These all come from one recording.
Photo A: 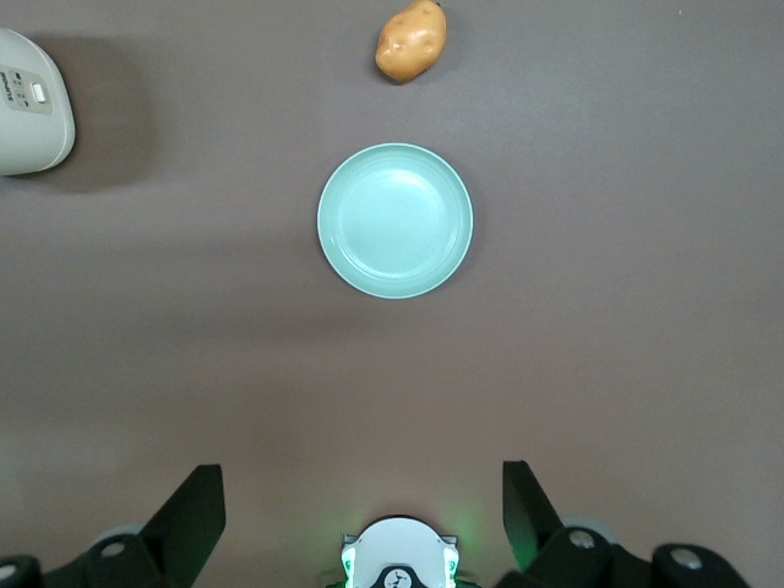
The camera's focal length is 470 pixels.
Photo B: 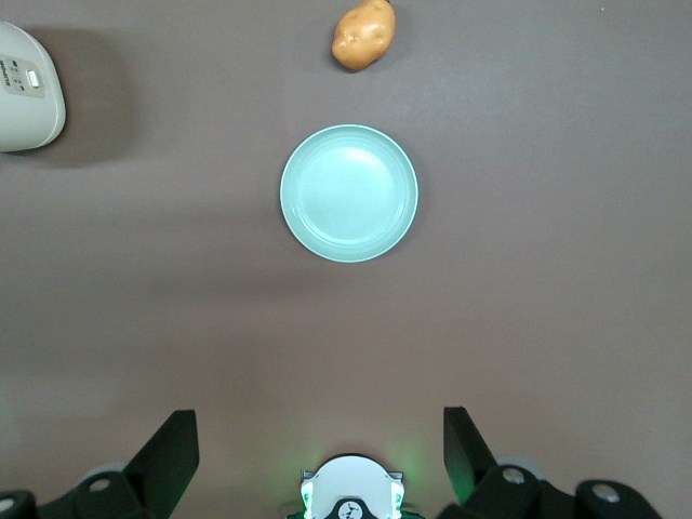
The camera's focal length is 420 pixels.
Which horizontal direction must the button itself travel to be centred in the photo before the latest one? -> right
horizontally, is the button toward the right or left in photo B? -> left
